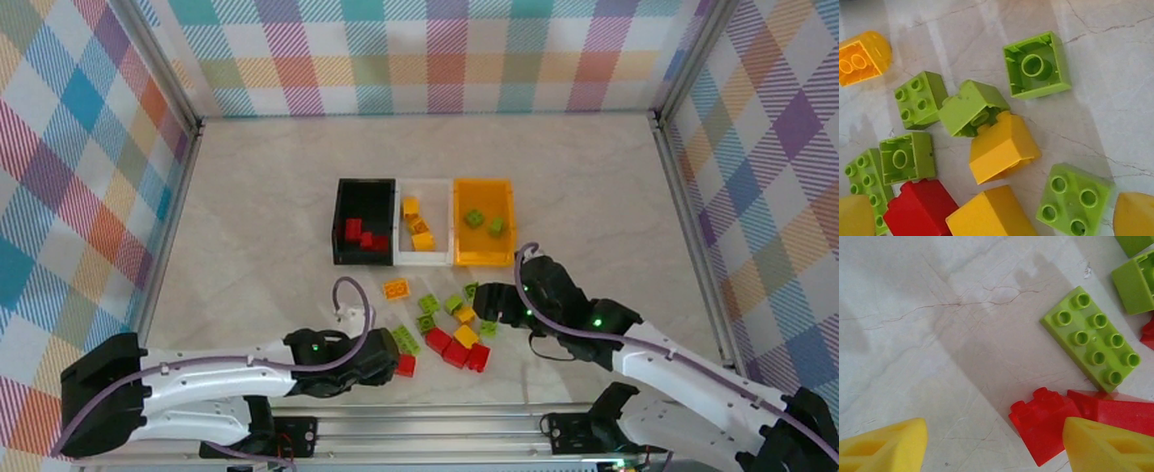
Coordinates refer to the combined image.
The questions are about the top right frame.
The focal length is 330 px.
**What is the two-direction offset between the gripper axis and the yellow brick at column 995, row 232? Use cm.**
right 0.3 and down 7.6

**How far off is the green brick at column 1075, row 199 from the hand's fingertips? Use cm. Just the number.**
9.2

**Where is the orange brick at column 856, row 58 left-right relative to the gripper fingers, and how far? Use cm.**
left 10.6

